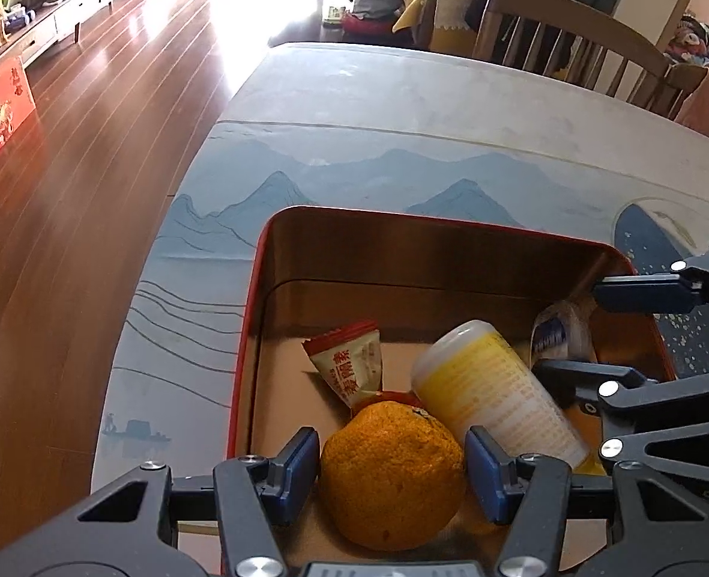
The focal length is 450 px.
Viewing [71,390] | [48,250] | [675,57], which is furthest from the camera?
[675,57]

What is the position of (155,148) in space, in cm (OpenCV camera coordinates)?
(-73.7, -52.7, 149.6)

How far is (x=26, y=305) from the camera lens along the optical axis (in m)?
1.037

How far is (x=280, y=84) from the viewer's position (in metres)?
0.380

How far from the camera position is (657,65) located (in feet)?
2.489

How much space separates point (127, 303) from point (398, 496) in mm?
1142

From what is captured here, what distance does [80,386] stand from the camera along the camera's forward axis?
36.43 inches

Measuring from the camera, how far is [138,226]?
125.3cm

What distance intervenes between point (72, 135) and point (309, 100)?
1693 millimetres

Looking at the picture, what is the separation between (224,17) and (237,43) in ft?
1.665

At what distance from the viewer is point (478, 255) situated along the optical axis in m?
0.216

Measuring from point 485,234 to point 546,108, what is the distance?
12.14 inches

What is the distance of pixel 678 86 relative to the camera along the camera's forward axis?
0.769 m

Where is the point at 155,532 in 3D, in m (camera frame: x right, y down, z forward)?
(-0.035, 0.040, 0.063)

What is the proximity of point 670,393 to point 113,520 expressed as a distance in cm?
15.2

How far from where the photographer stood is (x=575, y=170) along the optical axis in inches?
13.97

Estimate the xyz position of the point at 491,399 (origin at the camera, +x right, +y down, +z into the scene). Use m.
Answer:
(0.051, 0.041, 0.159)

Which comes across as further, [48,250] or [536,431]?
[48,250]

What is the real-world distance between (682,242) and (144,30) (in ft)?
9.620

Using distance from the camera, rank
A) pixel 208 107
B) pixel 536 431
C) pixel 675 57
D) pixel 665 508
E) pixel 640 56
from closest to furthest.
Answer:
pixel 665 508, pixel 536 431, pixel 640 56, pixel 208 107, pixel 675 57

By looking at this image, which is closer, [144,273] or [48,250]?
[144,273]

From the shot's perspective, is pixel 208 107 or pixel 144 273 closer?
pixel 144 273

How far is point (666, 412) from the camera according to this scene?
111mm
